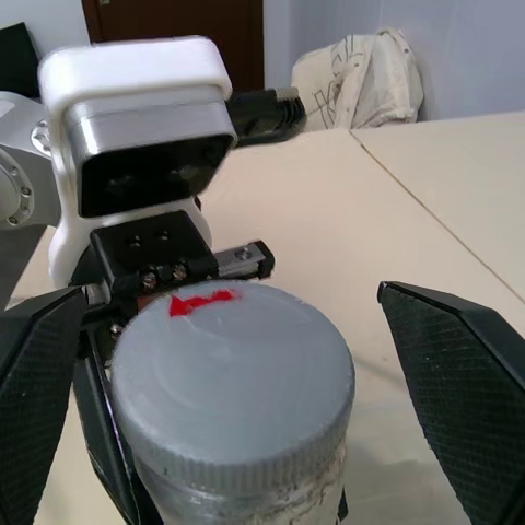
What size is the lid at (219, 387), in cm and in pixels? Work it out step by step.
Real size ≈ 4.0 cm
Edges: (113, 387), (353, 387)
Size in pixels = 353 - 113 = 240 px
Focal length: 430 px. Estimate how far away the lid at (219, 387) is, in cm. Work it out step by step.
Depth = focal length × real size / size in pixels = 430 × 4.0 / 240 = 7.2 cm
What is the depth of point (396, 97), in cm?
98.8
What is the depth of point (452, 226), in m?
0.415
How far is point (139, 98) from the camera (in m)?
0.097
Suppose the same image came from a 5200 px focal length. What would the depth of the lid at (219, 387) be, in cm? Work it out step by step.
Depth = focal length × real size / size in pixels = 5200 × 4.0 / 240 = 86.7 cm
